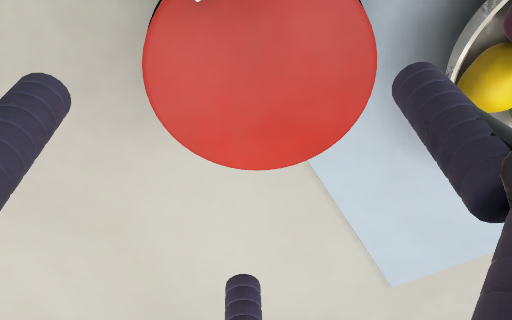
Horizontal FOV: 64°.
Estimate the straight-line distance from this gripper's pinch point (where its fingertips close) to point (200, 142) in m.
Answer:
0.086

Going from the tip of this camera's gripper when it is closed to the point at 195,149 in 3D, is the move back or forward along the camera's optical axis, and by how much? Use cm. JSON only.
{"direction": "forward", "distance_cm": 8.5}

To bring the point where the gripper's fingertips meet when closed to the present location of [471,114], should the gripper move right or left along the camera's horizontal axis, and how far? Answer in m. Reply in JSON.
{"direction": "right", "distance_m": 0.051}

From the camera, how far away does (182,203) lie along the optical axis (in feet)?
1.138

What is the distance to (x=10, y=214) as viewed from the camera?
13.70 inches

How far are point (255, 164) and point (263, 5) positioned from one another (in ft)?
0.277

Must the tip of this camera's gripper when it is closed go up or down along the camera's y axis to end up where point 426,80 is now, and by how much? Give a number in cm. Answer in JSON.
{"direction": "up", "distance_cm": 2.2}

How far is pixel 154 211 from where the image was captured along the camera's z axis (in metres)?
0.351

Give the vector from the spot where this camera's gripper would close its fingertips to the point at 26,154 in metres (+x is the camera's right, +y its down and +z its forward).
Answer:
(-0.043, -0.004, -0.042)

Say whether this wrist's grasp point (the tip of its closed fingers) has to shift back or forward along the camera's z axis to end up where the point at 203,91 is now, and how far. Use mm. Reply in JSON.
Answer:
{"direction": "forward", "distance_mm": 65}

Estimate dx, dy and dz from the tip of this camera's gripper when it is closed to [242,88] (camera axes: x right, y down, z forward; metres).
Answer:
(0.000, -0.037, 0.064)

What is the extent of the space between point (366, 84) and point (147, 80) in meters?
0.103

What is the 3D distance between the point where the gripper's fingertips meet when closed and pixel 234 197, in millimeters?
217

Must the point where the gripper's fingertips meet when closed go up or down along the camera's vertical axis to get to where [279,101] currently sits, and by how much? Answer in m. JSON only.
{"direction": "up", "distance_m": 0.031}

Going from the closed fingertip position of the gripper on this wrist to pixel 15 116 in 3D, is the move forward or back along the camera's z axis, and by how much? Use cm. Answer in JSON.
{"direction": "back", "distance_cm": 4.0}

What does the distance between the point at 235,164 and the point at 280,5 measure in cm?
8.7

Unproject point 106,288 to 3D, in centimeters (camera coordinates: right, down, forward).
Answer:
(-15.1, 13.0, 41.5)

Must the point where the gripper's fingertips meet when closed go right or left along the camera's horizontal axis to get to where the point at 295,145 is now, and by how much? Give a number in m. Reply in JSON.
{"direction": "right", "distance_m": 0.027}

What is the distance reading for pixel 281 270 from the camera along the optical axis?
1.333 feet

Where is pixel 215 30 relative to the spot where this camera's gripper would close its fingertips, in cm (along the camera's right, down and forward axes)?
(-1.1, -5.9, 4.7)
